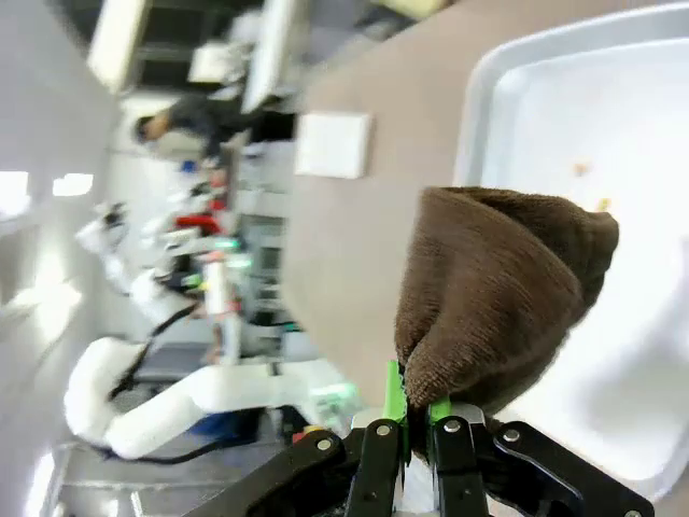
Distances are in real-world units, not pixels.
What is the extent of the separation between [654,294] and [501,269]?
0.208 meters

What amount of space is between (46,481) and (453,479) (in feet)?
12.570

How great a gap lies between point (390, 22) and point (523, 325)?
2.090m

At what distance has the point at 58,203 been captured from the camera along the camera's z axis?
10.490 feet

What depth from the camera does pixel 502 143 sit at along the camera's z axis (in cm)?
35.5

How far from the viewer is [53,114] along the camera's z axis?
105.91 inches

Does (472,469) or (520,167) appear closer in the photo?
(472,469)

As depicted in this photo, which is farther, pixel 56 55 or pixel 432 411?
pixel 56 55

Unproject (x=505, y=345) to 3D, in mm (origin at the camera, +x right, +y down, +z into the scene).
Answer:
(45, 20, 98)

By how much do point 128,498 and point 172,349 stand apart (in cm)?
297.0

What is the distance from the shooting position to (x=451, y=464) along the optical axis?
81 mm

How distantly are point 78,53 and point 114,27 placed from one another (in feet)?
5.341

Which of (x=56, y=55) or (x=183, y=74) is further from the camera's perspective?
(x=183, y=74)

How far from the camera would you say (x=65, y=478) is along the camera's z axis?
2649mm

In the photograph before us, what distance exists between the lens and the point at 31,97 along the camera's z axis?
217.3 cm

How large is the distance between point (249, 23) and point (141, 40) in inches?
76.97

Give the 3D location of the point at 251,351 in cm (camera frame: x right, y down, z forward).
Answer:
(-58.6, 54.7, 257.4)

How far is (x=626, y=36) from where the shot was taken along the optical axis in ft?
0.667

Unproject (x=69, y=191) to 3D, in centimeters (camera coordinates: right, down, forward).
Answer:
(-286.7, -84.8, 345.4)

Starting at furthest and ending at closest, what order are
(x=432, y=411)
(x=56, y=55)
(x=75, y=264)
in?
(x=75, y=264), (x=56, y=55), (x=432, y=411)

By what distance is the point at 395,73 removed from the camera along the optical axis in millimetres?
562

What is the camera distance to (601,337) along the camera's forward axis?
0.814 ft

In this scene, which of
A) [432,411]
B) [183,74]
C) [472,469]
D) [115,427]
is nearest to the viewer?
[472,469]
